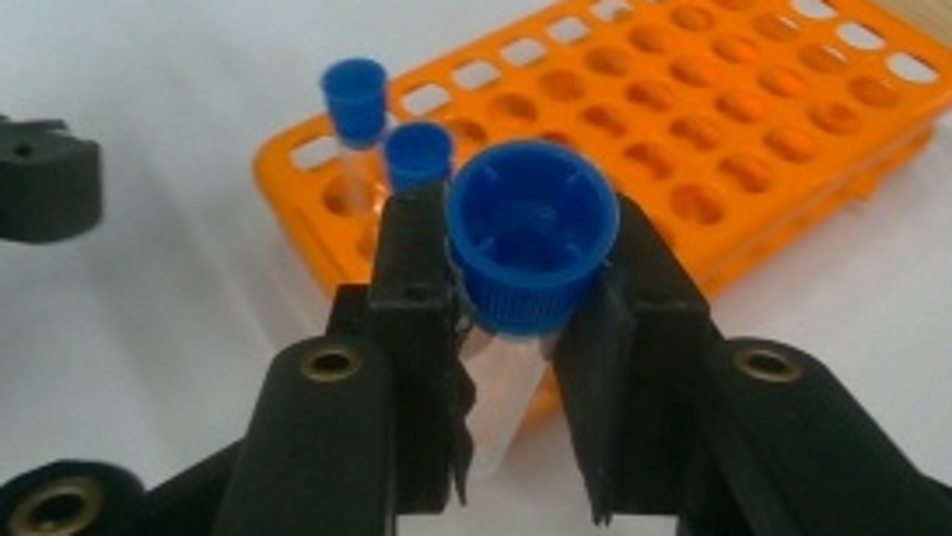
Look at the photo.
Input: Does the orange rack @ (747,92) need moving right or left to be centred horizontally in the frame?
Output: left
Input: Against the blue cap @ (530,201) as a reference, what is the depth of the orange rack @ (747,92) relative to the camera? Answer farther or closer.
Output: farther
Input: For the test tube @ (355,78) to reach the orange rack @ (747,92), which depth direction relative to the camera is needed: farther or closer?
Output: farther
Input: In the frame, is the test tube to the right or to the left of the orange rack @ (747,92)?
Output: left
